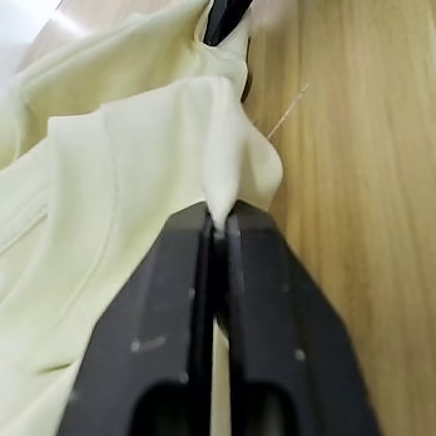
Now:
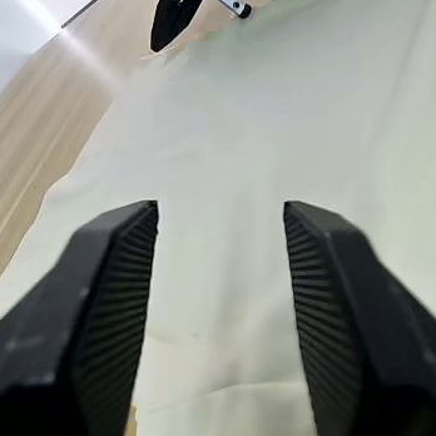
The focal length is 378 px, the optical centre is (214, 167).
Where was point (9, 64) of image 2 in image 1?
[7, 57]
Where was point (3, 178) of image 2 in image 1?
out of view
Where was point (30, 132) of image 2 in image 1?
hidden
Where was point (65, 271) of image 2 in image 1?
on the gripper
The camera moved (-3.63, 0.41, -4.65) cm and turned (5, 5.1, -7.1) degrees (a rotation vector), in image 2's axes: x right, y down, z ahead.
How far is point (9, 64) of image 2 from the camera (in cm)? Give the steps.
Same point in image 1: (7, 57)
Lens distortion: small
With the camera's turn undone = (7, 57) rotated by (-5, -5.1, 7.1) degrees = (-19, 60)
Shift in x = -19 - 9 = -28 px
Pixels from centre = -19 - 214 = -233 px
Depth = (focal length · move right - pixels from centre · move ahead) / shift = (378 · (-3.63) - (-233) · (-4.65)) / (-28) = (-1372.14 - 1083.45) / (-28) = -2455.59 / (-28) = 87.7 cm
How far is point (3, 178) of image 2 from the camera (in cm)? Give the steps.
Same point in image 1: out of view, so can't triangulate
Depth by eye ≈ 45.8 cm
